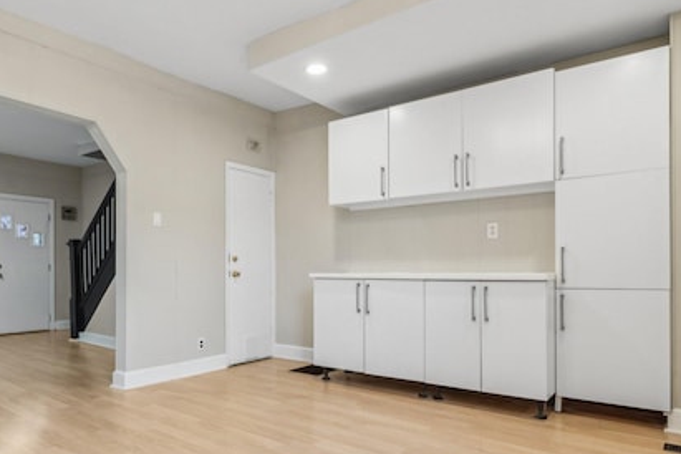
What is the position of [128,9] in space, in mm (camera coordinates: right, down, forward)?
(-1467, -1479, 3225)

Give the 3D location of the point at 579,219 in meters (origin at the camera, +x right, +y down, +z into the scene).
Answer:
(1.58, -0.03, 3.40)

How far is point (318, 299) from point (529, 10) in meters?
2.64

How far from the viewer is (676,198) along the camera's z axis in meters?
3.16

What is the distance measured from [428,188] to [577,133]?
109 centimetres

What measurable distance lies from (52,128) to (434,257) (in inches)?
191

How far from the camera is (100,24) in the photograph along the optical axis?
340 centimetres

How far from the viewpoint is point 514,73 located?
160 inches

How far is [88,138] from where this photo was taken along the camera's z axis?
6.17 m

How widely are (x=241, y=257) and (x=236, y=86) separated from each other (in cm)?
171

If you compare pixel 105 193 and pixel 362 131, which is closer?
pixel 362 131

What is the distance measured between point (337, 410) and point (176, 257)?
2.06m

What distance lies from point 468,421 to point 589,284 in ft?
4.02

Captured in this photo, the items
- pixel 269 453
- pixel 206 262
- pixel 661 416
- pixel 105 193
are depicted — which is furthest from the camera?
pixel 105 193

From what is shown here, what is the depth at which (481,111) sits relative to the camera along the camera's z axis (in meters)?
3.82

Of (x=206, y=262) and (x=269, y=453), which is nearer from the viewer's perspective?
(x=269, y=453)

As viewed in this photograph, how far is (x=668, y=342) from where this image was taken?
10.1ft

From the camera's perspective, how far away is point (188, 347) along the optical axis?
4.24 m

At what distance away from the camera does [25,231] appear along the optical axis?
6.99 metres

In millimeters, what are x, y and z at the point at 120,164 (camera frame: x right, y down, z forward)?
(-1881, -520, 3866)

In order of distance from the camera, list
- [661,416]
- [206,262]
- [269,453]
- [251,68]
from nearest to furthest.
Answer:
[269,453], [661,416], [251,68], [206,262]

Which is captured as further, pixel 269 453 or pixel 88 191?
pixel 88 191

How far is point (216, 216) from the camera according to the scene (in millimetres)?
4681
